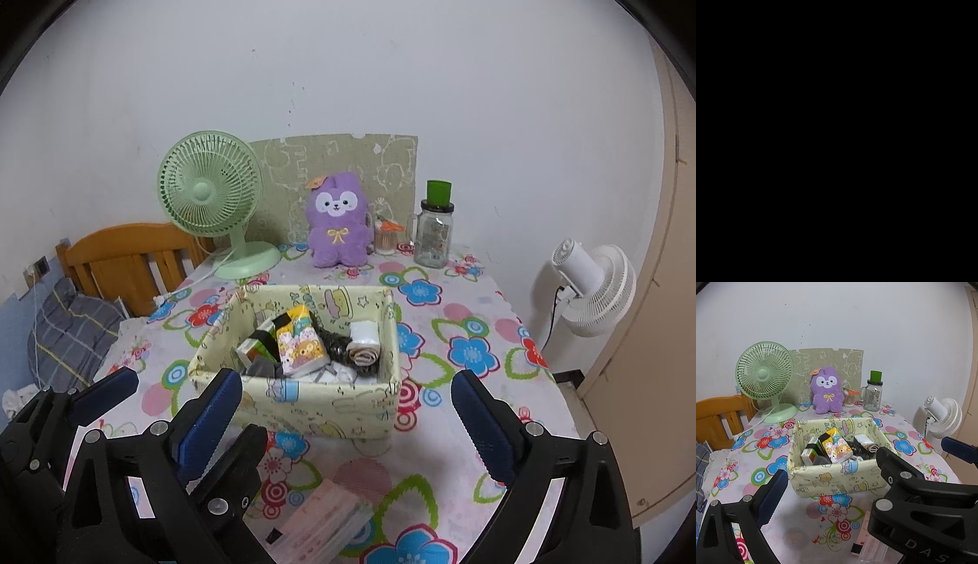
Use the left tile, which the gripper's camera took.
1. The yellow tissue pack at pixel (301, 343) is how far from the purple plush at pixel (340, 226) (cm)? Digits only.
32.9
2. Estimate how far from the lens the pink flat pack at pixel (322, 521) is. Give it in cm. Digits only.
16.7
3. Which sits in front relative to the camera, the purple plush at pixel (340, 226) or the yellow tissue pack at pixel (301, 343)?
yellow tissue pack
